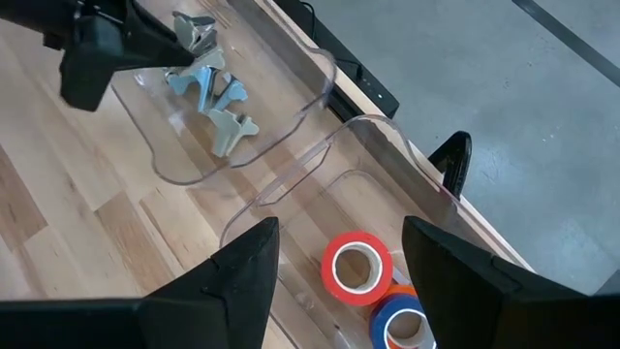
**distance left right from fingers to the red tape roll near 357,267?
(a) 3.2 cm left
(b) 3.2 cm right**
(b)

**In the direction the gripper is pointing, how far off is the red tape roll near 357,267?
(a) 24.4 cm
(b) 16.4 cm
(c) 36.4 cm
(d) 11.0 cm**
(b)

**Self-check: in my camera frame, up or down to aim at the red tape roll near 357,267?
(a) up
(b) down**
(b)

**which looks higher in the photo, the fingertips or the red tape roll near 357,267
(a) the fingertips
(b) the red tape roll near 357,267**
(a)

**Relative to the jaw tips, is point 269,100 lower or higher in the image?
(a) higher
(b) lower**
(a)

